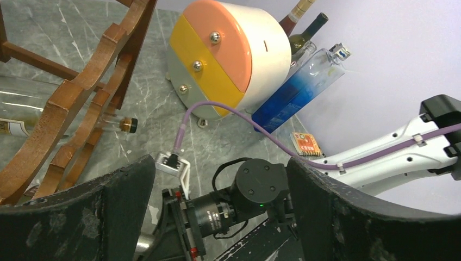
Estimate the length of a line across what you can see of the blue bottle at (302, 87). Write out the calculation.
Real size ≈ 7.7 cm
Edges: (292, 75), (312, 99)
Apparent size = √((312 - 292)² + (99 - 75)²) = 31 px
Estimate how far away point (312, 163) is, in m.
0.339
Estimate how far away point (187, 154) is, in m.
0.521
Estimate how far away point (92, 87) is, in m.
0.220
